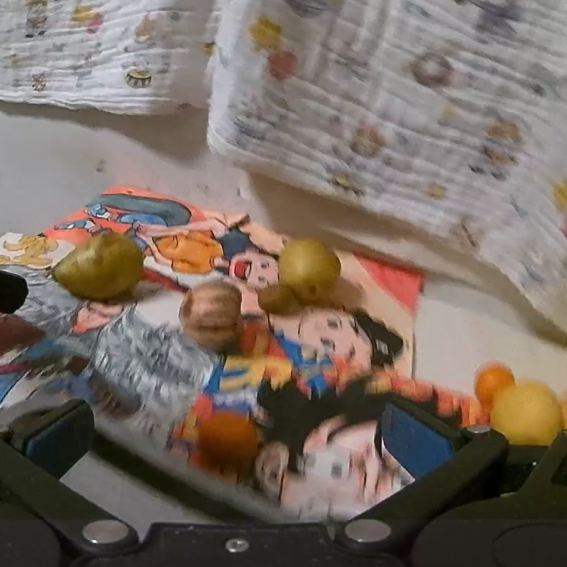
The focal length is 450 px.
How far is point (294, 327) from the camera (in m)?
0.37
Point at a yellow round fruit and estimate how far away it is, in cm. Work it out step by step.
Position in the image: (101, 267)
Opposite edges: (73, 293), (133, 242)
Apparent size = √((133 − 73)² + (293 − 242)²) = 79 px
Real size ≈ 6.5 cm
Distance = focal length × real size / apparent size = 450 × 6.5 / 79 = 37.0 cm
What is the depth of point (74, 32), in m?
0.45
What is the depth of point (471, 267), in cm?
40.9
